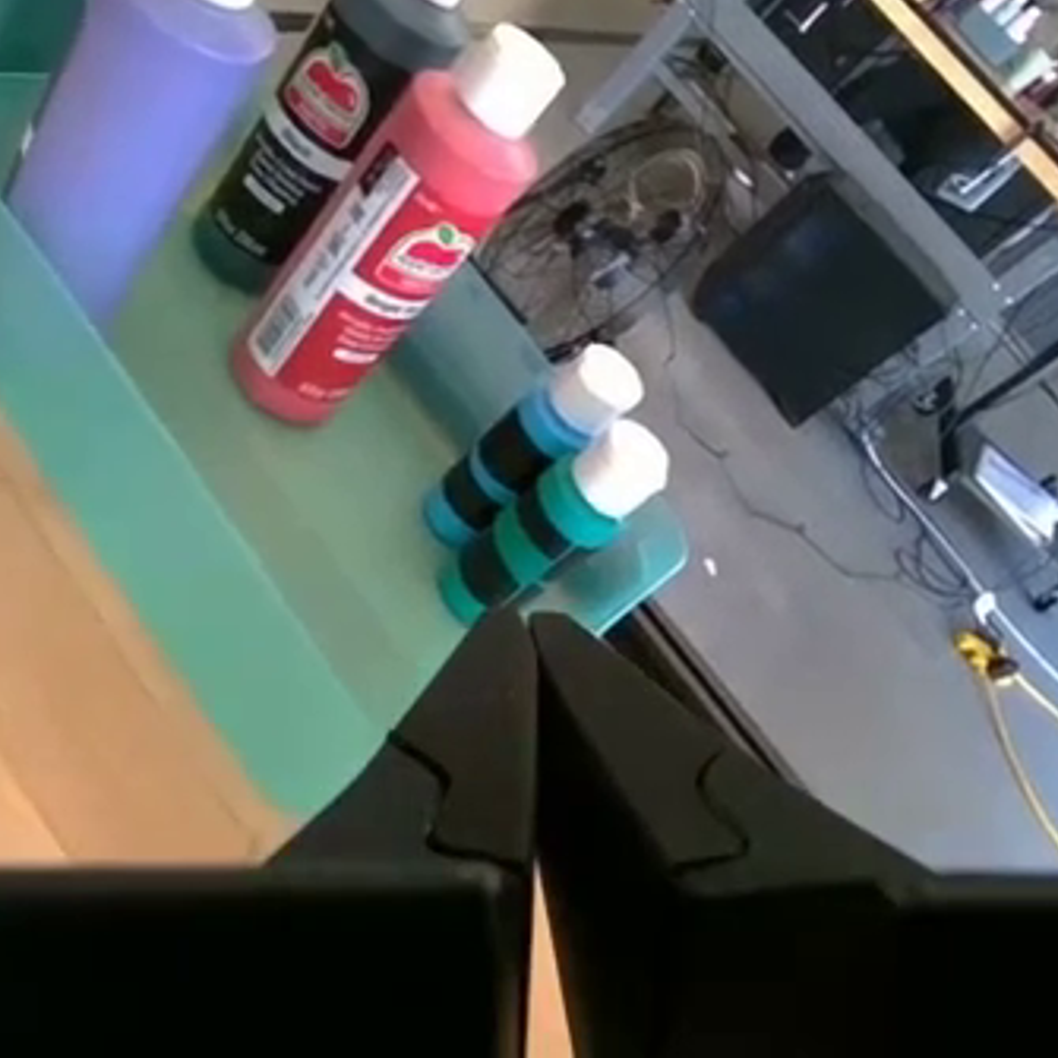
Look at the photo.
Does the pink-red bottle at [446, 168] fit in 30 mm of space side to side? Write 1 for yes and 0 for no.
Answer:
0
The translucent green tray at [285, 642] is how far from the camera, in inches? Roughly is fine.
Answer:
Estimated at 11 in.
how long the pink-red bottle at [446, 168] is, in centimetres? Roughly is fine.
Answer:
around 17 cm
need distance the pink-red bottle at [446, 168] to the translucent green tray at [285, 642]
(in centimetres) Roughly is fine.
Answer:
Around 16 cm.
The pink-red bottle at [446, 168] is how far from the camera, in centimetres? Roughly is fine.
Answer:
I'd estimate 32 cm.
